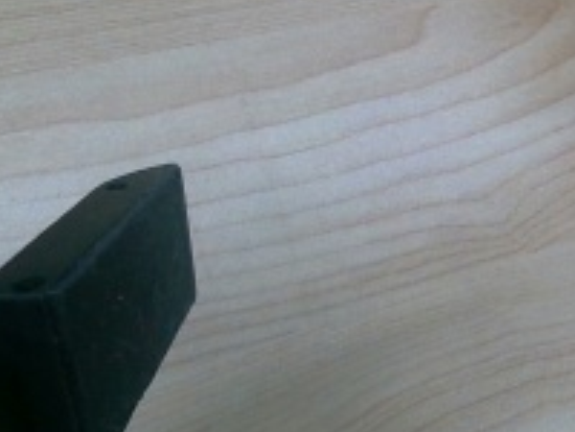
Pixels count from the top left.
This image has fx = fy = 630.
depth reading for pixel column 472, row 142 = 17.5 cm.
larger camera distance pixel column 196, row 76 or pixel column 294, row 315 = Pixel column 196, row 76.
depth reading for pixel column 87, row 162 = 16.4 cm.
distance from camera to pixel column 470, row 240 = 16.2 cm.
